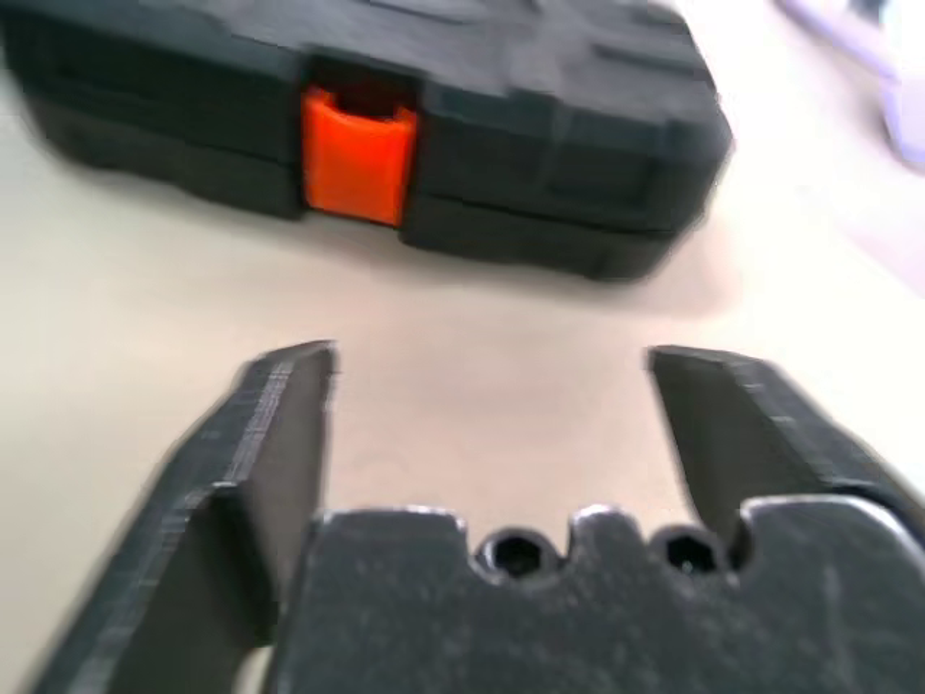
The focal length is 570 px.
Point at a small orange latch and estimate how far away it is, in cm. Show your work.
Location: (357, 158)
Opposite edges: (303, 147), (409, 166)
Size in the image = sqrt((409 - 303)^2 + (166 - 147)^2) = 108 px
Actual size: about 3.2 cm
Distance = focal length * actual size / size in the image = 570 * 3.2 / 108 = 16.9 cm
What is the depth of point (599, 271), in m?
0.20
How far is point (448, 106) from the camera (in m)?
0.16
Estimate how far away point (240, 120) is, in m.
0.17
